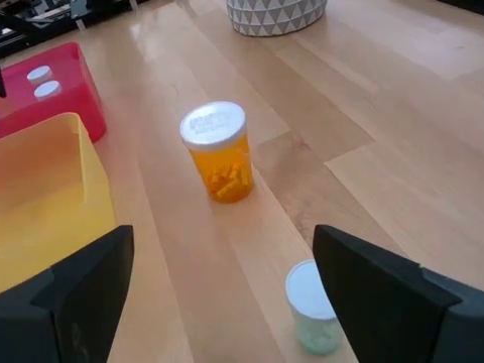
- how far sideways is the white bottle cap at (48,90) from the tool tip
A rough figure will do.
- left by 160 millimeters
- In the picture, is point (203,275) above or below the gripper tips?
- below
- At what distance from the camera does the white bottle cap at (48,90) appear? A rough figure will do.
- approximately 323 millimeters
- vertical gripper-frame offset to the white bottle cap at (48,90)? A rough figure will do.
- up by 26 millimeters
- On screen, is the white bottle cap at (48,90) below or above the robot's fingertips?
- above
